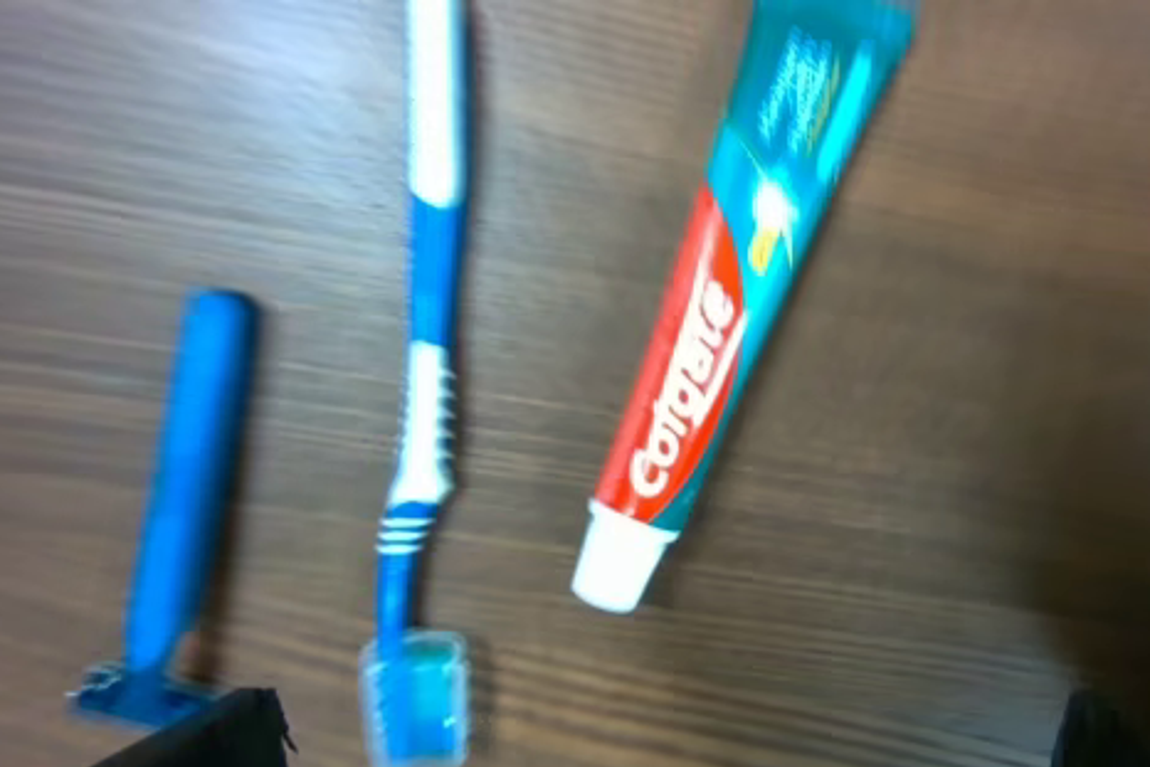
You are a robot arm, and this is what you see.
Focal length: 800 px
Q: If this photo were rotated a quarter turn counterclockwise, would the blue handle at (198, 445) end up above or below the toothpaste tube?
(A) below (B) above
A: (A) below
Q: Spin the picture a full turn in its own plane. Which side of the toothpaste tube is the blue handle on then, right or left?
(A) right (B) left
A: (B) left
